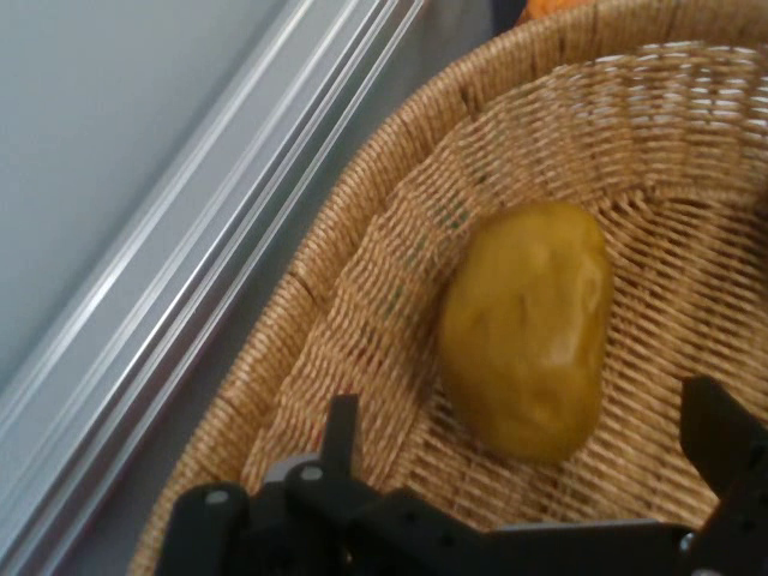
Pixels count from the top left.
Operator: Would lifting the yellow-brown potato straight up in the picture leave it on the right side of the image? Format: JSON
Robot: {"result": "yes"}
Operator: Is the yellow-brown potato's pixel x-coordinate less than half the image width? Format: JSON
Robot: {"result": "no"}
